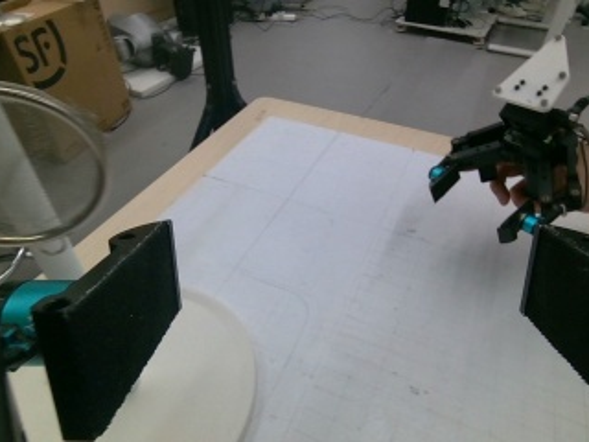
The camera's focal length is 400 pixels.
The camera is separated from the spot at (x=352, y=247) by 472 mm.
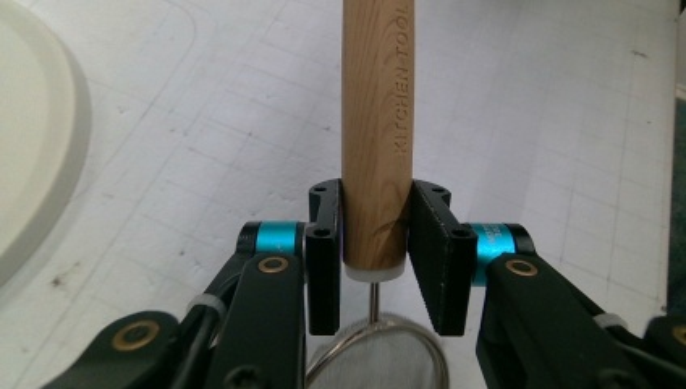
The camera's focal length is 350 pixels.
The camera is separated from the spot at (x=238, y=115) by 187 mm.
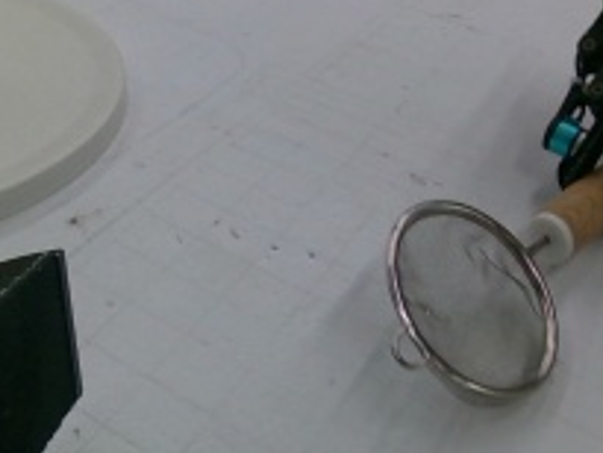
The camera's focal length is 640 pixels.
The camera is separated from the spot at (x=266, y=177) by 275 mm.
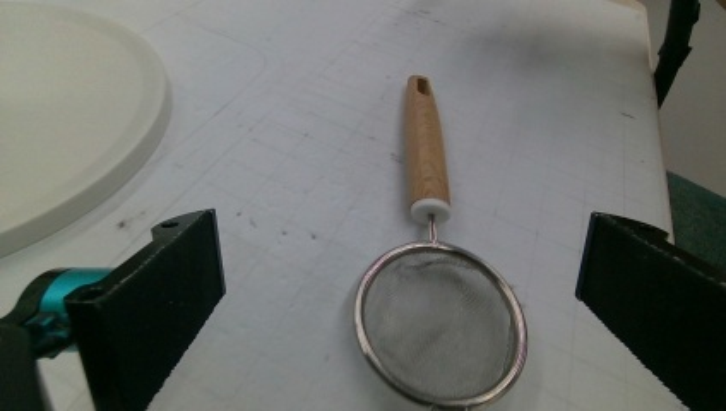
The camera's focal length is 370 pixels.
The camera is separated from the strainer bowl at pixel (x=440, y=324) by 161 mm.
